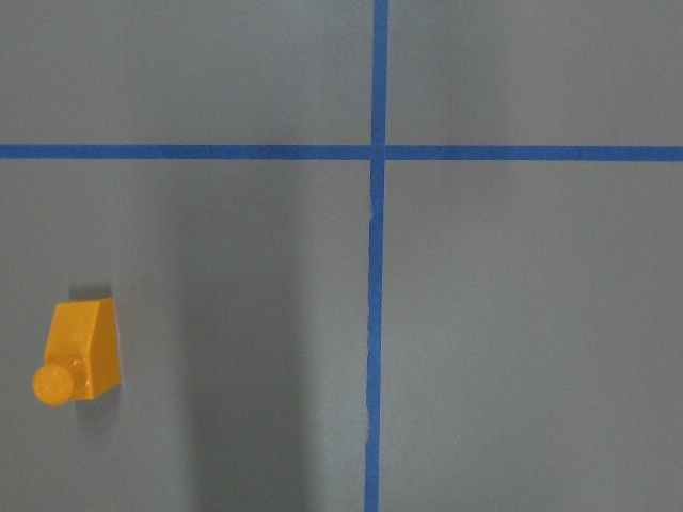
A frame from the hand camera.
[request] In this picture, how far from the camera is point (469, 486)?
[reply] 35.0 centimetres
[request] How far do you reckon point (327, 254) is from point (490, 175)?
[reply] 12.5 centimetres
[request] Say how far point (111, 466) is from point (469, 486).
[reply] 25.9 centimetres
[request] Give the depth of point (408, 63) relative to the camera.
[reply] 33.7 centimetres
